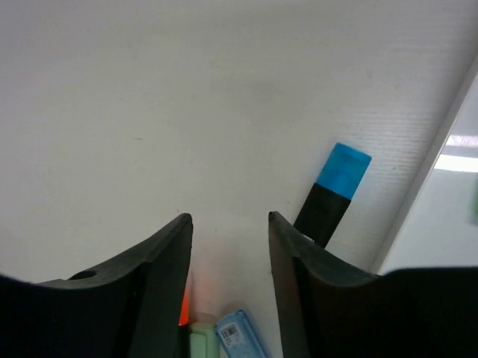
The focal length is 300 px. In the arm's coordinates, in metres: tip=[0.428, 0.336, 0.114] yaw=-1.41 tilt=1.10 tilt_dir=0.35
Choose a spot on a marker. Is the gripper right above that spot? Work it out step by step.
Marker: pixel (334, 188)
Spot straight below the gripper: (272, 225)
Gap right in the picture: about 0.048 m
Gap up in the picture: about 0.023 m
Picture right, in the arm's axes = (cos(yaw), sin(yaw)) = (cos(-1.41), sin(-1.41)) = (0.160, -0.987)
Picture up, in the arm's axes = (-sin(yaw), cos(yaw)) = (0.987, 0.160)
Move = gap right * picture right + gap up * picture up = 0.048 * (0.160, -0.987) + 0.023 * (0.987, 0.160) = (0.030, -0.044) m
Target = tip + move = (0.428, 0.336) + (0.030, -0.044) = (0.458, 0.292) m
Length of the move = sqrt(0.030^2 + (-0.044)^2) = 0.053 m
Lined up (within 0.02 m)? 0.053 >= 0.02, so no
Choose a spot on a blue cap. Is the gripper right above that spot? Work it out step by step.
Blue cap: pixel (344, 169)
Spot straight below the gripper: (272, 225)
Gap right in the picture: about 0.055 m
Gap up in the picture: about 0.035 m
Picture right, in the arm's axes = (cos(yaw), sin(yaw)) = (cos(-1.41), sin(-1.41)) = (0.160, -0.987)
Picture up, in the arm's axes = (-sin(yaw), cos(yaw)) = (0.987, 0.160)
Move = gap right * picture right + gap up * picture up = 0.055 * (0.160, -0.987) + 0.035 * (0.987, 0.160) = (0.043, -0.049) m
Target = tip + move = (0.428, 0.336) + (0.043, -0.049) = (0.471, 0.287) m
Length of the move = sqrt(0.043^2 + (-0.049)^2) = 0.065 m
Lined up (within 0.02 m)? 0.065 >= 0.02, so no
